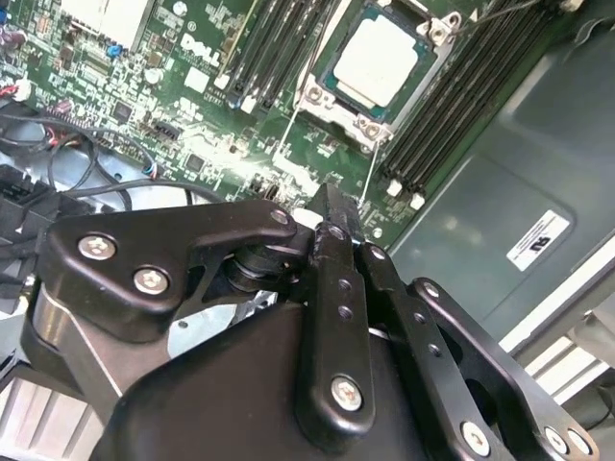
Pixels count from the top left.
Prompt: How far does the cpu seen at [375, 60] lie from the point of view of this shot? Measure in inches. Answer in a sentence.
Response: Measured from the camera, the cpu seen at [375, 60] is 9.5 inches away.

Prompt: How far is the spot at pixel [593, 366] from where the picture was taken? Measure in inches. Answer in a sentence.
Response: The distance from the camera to the spot at pixel [593, 366] is 15.3 inches.

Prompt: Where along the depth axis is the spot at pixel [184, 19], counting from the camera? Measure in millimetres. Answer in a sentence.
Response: From where the picture was taken, the spot at pixel [184, 19] is about 238 millimetres away.

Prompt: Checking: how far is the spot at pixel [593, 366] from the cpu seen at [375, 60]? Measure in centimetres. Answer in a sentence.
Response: Taking depth into account, the spot at pixel [593, 366] and the cpu seen at [375, 60] are 38.6 centimetres apart.

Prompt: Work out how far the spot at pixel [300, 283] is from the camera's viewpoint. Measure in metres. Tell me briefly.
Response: The spot at pixel [300, 283] sits 0.105 metres from the camera.

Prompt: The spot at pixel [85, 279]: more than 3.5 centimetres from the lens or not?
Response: Yes.

